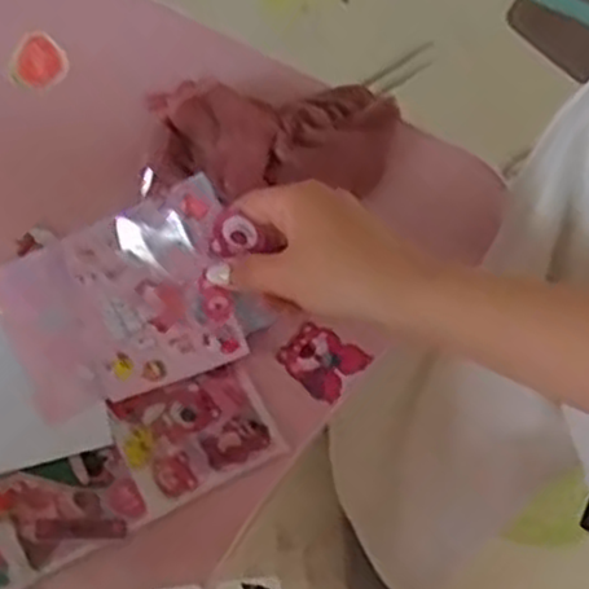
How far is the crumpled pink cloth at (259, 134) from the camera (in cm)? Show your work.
Edges: (149, 108), (399, 116)
Actual size ≈ 14.8 cm
Size in the image = sqrt((399 - 149)^2 + (116 - 108)^2) = 250 px
Focal length ≈ 950 px
Depth = focal length * actual size / size in the image = 950 * 14.8 / 250 = 56.2 cm
